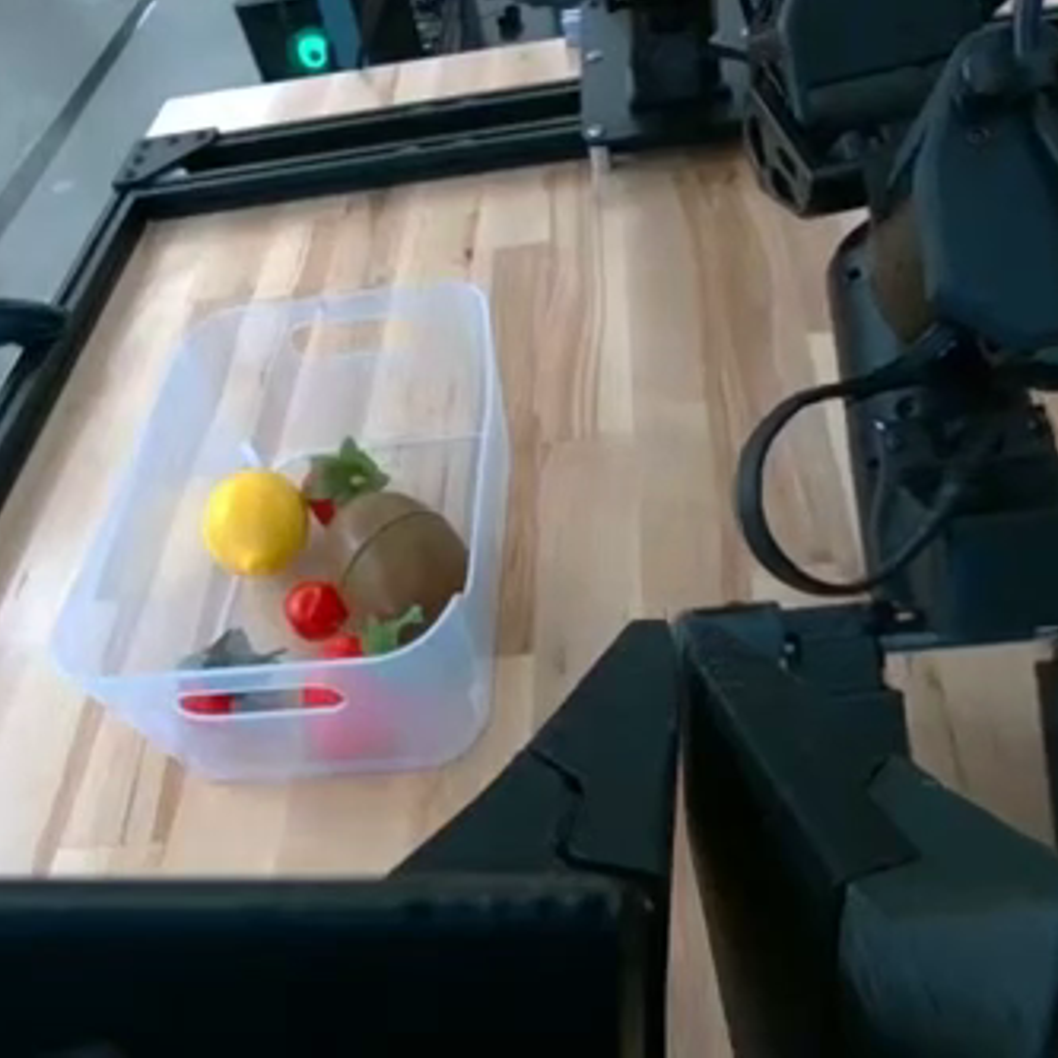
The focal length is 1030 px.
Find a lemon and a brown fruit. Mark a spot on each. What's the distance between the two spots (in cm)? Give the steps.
Lemon: pixel (255, 513), depth ≈ 42.0 cm
Brown fruit: pixel (405, 554), depth ≈ 40.0 cm
Difference across the image ≈ 6.7 cm
Depth difference = 42.0 - 40.0 = 2.0 cm
Total distance = √(difference across the image² + depth difference²) = √(6.7² + 2.0²) = 7.0 cm
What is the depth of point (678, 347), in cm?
53.1
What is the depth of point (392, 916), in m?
0.034
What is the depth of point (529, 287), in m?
0.586
